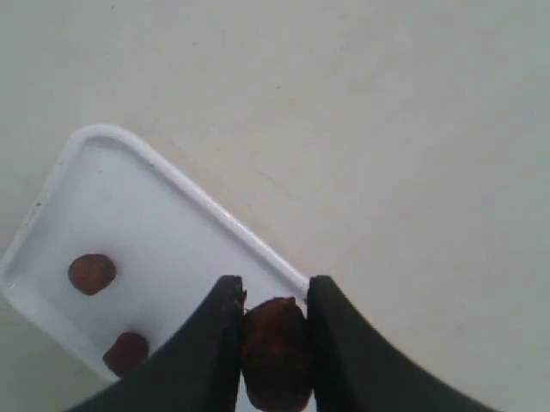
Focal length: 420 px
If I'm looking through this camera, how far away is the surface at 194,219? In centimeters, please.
Maybe 24 centimeters.
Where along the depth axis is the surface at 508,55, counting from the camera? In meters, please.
I'd say 0.16 meters.
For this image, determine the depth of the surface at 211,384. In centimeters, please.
I'd say 7 centimeters.
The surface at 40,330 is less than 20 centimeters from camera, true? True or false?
False.
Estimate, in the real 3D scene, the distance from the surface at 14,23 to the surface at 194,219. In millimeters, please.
It's about 134 millimeters.
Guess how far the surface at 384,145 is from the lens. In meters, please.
Around 0.19 meters.
